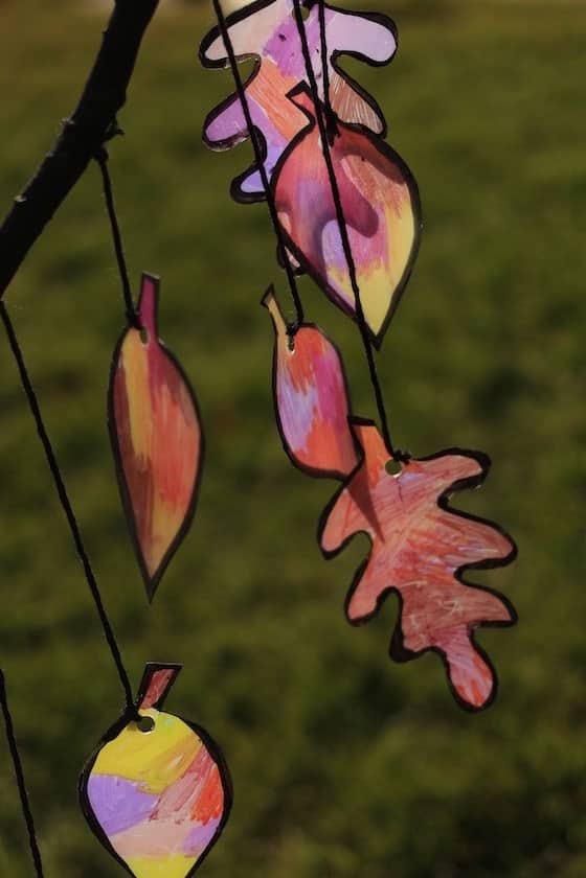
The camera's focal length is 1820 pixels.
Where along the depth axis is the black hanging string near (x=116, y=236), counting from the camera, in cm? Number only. 56.4
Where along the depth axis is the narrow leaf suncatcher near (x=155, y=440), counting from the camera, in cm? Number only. 58.4
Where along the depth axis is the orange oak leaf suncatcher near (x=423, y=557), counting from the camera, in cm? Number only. 60.4
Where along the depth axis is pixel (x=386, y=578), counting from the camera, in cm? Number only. 60.8
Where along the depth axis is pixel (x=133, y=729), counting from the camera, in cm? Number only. 57.8
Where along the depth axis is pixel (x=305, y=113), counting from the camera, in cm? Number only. 58.8
